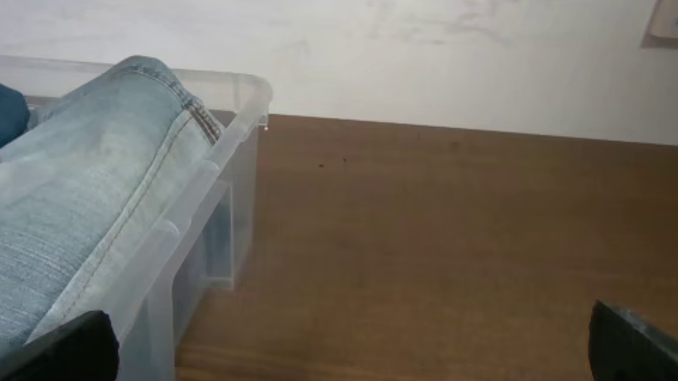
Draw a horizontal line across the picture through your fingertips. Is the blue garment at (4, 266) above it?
Yes.

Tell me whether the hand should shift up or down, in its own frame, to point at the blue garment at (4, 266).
Down.

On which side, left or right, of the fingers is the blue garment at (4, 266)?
Left.

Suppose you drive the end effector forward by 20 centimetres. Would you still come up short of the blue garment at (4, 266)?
No.

